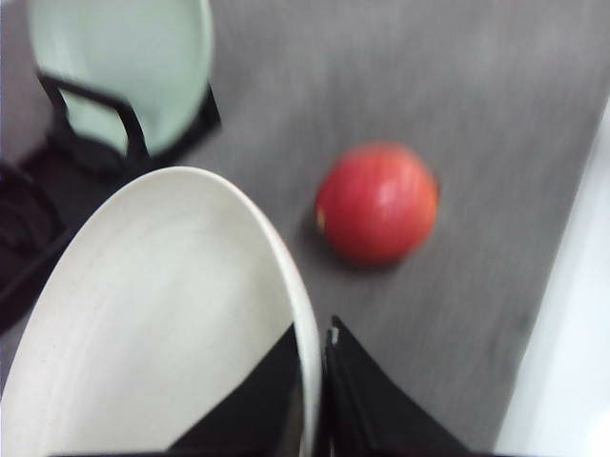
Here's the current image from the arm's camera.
> Is the pomegranate @ (x=378, y=202) further back in the scene than the white plate @ (x=162, y=323)? (yes/no)
Yes.
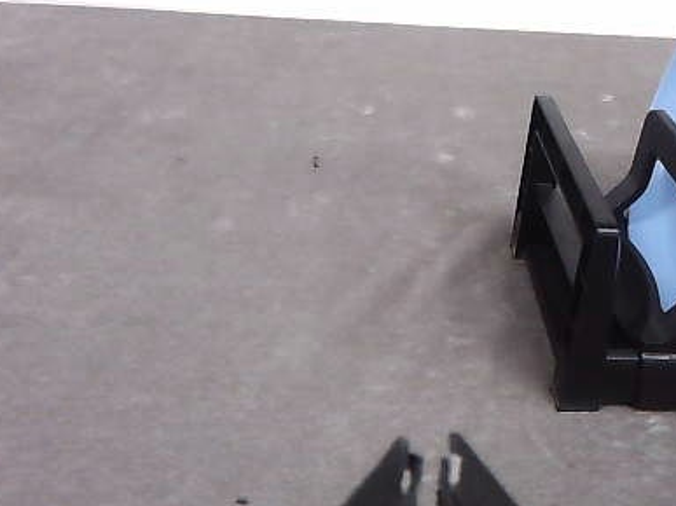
> Is the point at (x=154, y=77) further back in the scene than the point at (x=627, y=463)? (yes/no)
Yes.
